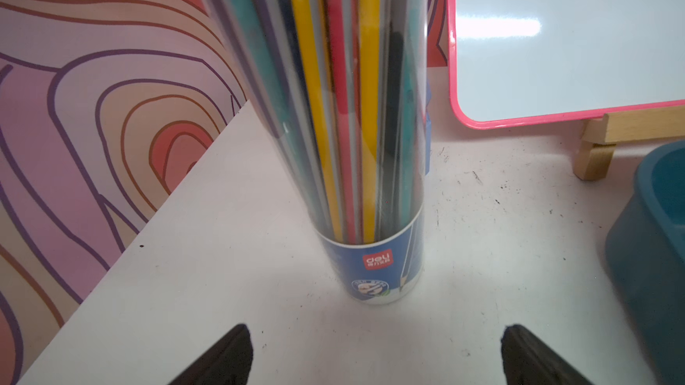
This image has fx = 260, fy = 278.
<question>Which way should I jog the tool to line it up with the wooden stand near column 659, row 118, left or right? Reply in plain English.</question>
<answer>Measured against the claw, the wooden stand near column 659, row 118 lies right.</answer>
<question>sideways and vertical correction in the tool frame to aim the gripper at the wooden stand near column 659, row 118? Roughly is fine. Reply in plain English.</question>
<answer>The in-plane displacement from the gripper axis to the wooden stand near column 659, row 118 amounts to 19 centimetres right and 5 centimetres up.</answer>
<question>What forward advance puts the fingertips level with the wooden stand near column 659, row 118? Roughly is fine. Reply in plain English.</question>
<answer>Counting only the direction the gripper points, the wooden stand near column 659, row 118 is ahead of the jaw tips by 11 centimetres.</answer>
